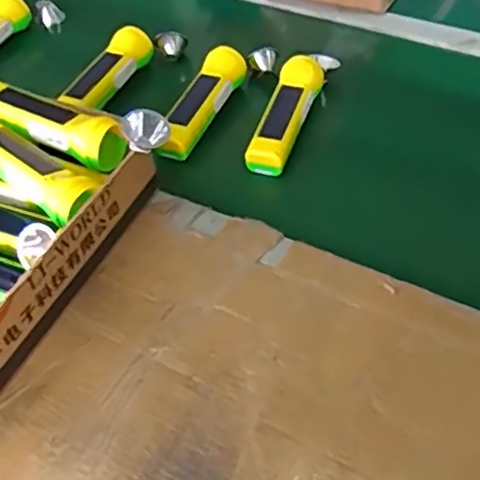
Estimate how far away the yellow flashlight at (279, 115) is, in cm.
71.5
